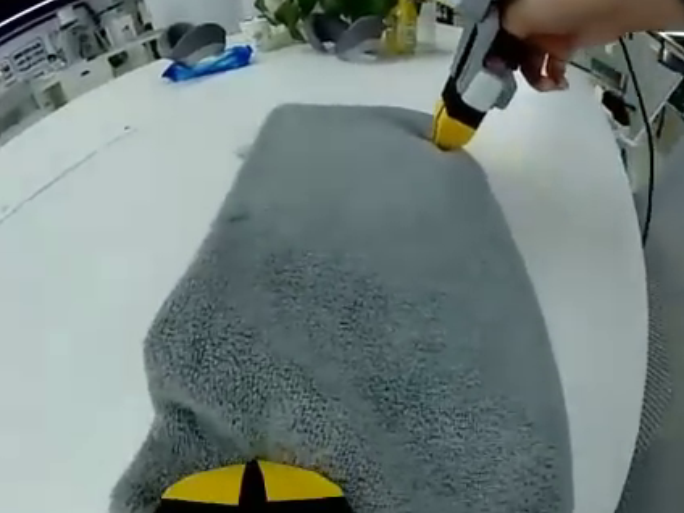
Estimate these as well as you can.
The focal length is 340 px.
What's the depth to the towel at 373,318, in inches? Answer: Estimated at 5.5 in.
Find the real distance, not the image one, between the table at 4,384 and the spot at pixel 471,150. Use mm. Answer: Approximately 409 mm.
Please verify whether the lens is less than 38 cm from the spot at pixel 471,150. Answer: Yes.
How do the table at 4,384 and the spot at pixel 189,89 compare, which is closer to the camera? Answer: The table at 4,384 is nearer.
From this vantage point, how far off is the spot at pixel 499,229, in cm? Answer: The camera is 19.3 cm from the spot at pixel 499,229.
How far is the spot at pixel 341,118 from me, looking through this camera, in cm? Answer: Depth: 27.5 cm.
